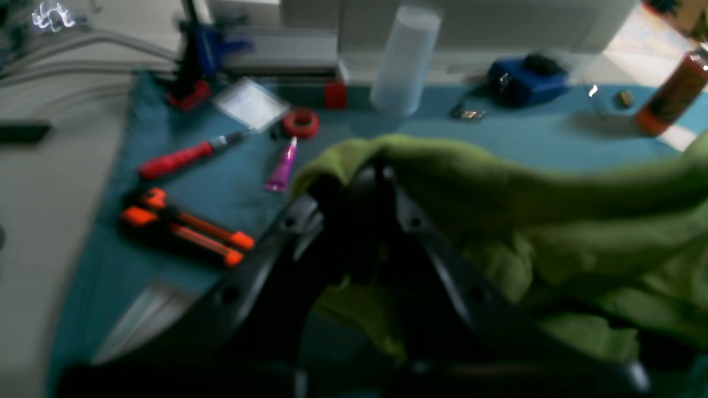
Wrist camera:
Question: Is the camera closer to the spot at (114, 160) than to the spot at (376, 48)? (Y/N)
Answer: Y

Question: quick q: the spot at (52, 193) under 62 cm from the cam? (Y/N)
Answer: Y

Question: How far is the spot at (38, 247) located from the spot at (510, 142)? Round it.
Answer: Roughly 59 cm

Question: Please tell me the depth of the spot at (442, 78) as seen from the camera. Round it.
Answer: Roughly 54 cm

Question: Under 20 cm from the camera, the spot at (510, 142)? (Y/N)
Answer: N

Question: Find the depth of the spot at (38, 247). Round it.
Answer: Roughly 29 cm

